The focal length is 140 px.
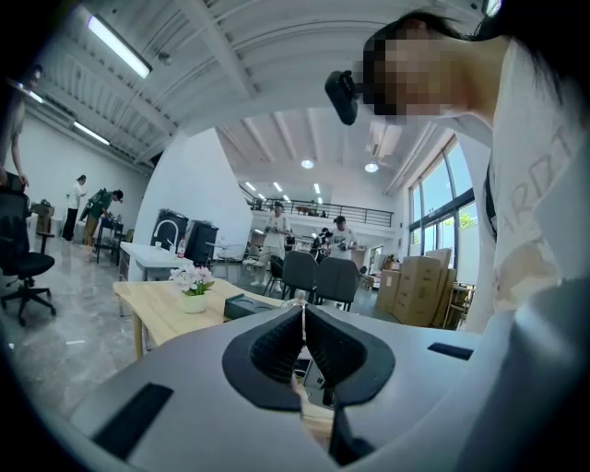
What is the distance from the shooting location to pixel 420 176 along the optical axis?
4256 millimetres

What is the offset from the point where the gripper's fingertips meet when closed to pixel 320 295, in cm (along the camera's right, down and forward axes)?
(21.0, 54.3, 122.1)

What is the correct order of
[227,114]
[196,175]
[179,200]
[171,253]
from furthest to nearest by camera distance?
[196,175]
[179,200]
[227,114]
[171,253]

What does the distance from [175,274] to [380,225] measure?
281.48 inches

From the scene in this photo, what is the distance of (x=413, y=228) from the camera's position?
15.434ft

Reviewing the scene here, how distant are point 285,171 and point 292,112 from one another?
302.2 cm

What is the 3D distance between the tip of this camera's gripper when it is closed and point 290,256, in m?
1.431

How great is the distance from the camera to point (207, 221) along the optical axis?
272.9 cm

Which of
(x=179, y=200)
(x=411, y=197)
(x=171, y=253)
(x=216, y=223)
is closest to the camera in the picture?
(x=171, y=253)

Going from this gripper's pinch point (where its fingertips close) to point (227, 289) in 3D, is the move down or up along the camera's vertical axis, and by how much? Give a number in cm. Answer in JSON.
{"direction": "down", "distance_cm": 32.0}

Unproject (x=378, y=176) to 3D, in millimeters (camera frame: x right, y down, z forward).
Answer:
(3957, -2985, 6049)

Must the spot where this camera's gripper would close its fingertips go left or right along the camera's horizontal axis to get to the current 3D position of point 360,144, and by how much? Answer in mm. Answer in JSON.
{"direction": "right", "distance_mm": 2488}

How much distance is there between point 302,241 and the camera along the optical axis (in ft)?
21.735

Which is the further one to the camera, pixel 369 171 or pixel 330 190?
pixel 330 190

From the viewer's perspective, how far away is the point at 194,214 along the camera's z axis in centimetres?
265.7

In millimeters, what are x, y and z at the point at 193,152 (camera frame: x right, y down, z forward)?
(-2206, -1759, 2234)

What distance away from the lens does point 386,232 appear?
19.430 feet

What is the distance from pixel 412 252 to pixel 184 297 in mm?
6485

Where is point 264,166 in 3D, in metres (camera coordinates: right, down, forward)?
(-1.958, -3.983, 7.273)

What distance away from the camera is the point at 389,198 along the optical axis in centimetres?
598.5

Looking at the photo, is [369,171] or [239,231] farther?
[369,171]

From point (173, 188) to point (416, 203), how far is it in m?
7.762

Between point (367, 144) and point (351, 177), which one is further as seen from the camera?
point (351, 177)

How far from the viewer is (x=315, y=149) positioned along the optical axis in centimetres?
573.0

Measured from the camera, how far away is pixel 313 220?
252.38 inches

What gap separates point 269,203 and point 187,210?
5.126 meters

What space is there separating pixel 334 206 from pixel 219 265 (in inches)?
214.55
